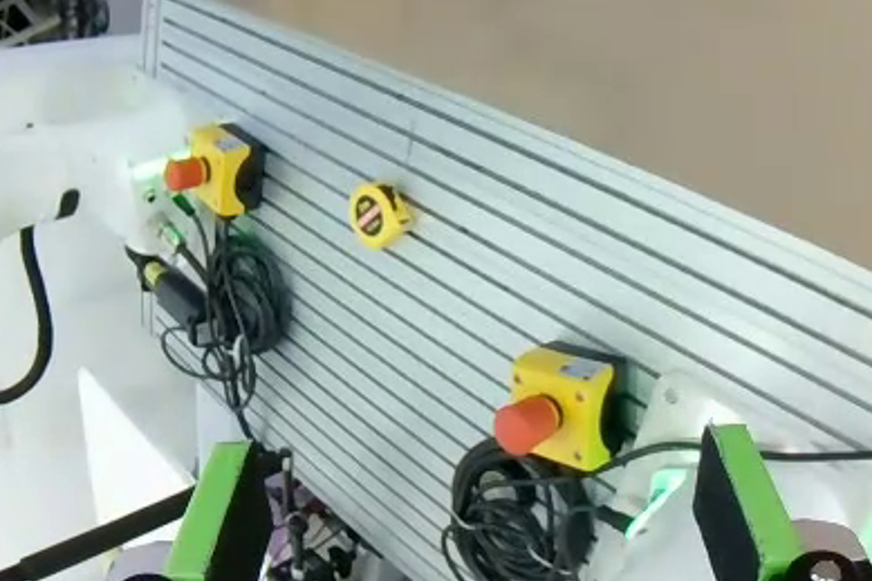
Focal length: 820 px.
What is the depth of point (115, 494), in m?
1.192
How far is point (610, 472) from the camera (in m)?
0.625
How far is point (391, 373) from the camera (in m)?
0.822
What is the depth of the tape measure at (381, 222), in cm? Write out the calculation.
True size ≈ 5.8 cm
Opposite edges: (381, 185), (381, 247)
Apparent size = 247 - 185 = 62 px
Distance from the camera = focal length · true size / apparent size = 820 · 5.8 / 62 = 76.7 cm
